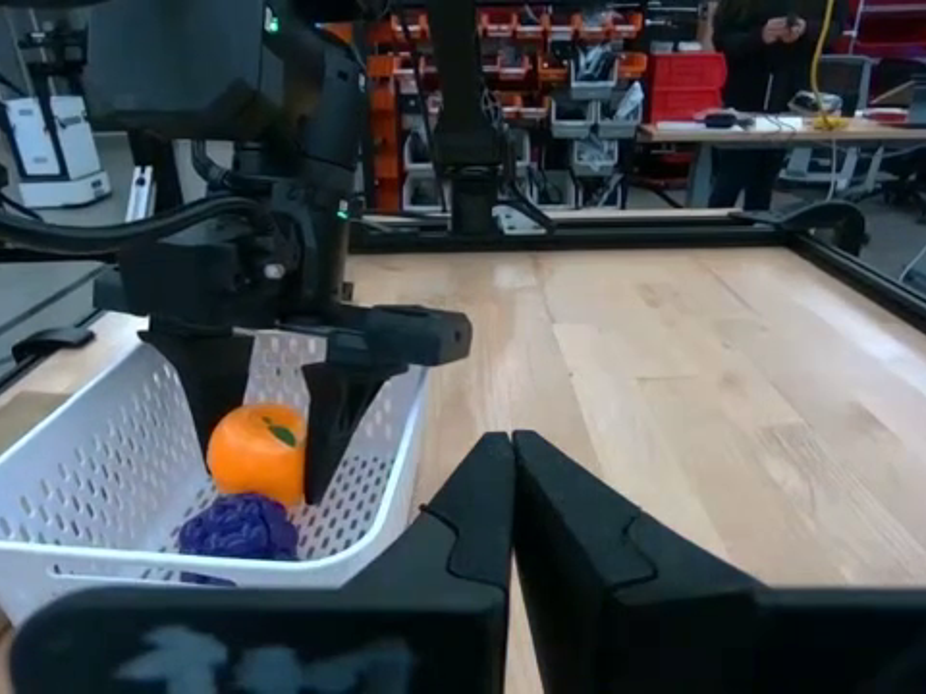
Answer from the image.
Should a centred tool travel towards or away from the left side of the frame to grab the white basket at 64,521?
towards

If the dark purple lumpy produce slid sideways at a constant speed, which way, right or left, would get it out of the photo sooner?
left

